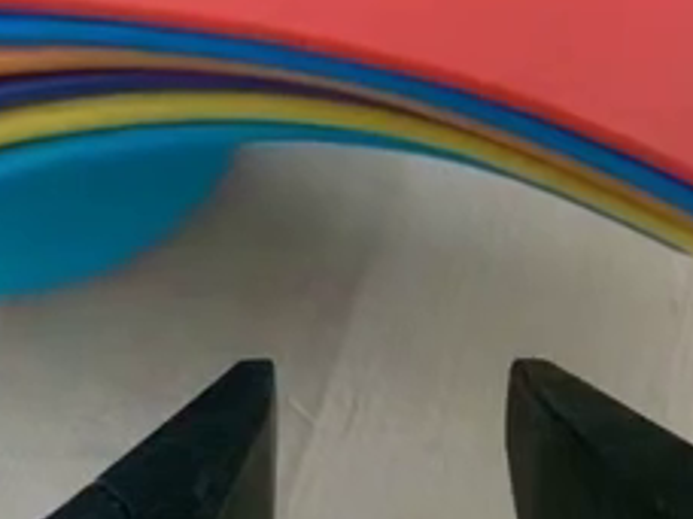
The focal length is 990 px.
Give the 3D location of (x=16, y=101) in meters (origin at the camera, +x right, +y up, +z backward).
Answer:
(-0.030, 0.014, -0.087)

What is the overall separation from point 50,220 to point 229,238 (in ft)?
0.100

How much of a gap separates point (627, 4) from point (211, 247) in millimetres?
75

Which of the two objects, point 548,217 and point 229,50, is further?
point 548,217

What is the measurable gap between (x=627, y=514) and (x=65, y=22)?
60 millimetres

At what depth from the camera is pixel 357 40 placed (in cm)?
8.6

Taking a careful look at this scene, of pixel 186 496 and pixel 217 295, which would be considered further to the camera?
pixel 217 295

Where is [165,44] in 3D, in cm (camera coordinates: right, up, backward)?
(-1.6, 1.9, -8.4)

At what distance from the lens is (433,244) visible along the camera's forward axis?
0.507ft

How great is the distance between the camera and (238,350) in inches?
5.69

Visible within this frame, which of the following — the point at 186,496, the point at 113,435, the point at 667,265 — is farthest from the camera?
the point at 667,265

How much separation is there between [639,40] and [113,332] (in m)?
0.084

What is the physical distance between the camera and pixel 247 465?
8.0 cm

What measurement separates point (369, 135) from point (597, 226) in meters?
0.074

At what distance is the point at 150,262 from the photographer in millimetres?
147

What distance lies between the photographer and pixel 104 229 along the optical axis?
0.136m

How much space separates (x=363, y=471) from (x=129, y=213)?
0.161ft

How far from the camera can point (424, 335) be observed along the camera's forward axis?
14.9cm

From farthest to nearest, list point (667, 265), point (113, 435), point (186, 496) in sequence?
1. point (667, 265)
2. point (113, 435)
3. point (186, 496)

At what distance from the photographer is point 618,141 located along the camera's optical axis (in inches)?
3.71

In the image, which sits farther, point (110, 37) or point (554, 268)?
point (554, 268)

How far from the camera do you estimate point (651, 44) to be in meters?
0.097

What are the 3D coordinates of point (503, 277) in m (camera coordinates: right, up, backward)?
(0.024, -0.003, -0.154)
